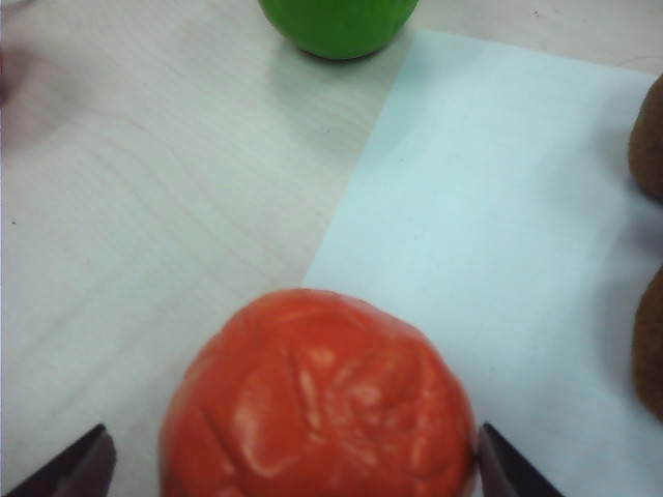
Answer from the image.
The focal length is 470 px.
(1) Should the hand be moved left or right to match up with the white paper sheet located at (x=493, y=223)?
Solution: Right
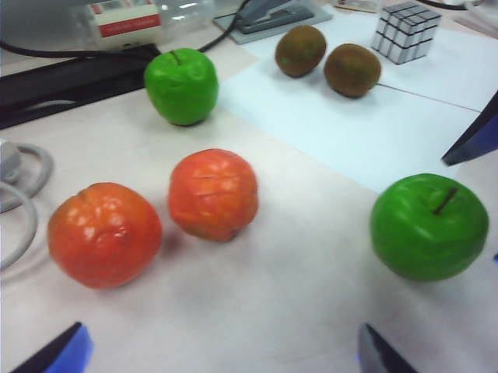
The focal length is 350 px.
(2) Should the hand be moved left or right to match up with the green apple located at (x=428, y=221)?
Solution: Right
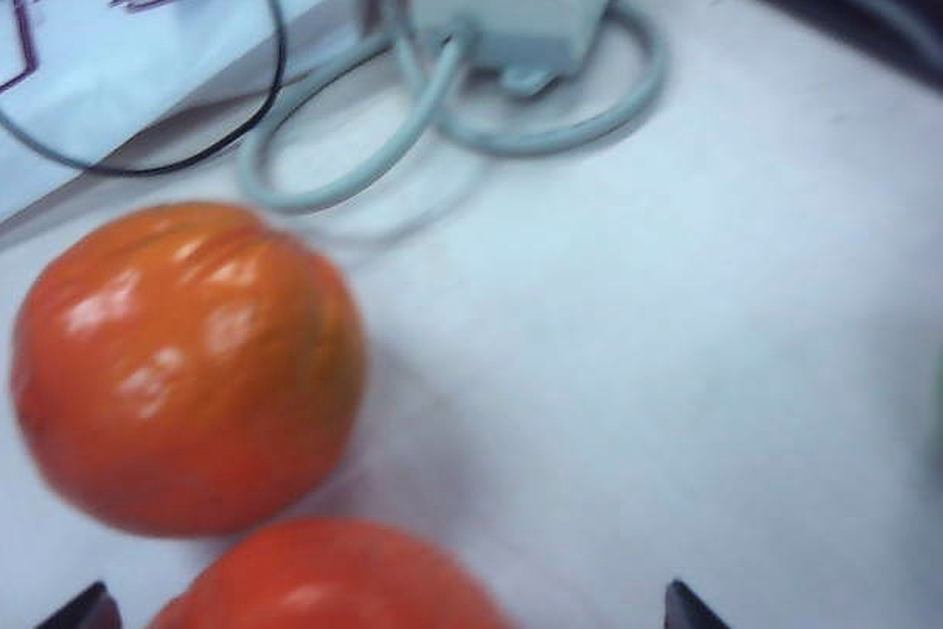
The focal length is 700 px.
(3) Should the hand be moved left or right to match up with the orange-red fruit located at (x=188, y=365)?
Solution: Left
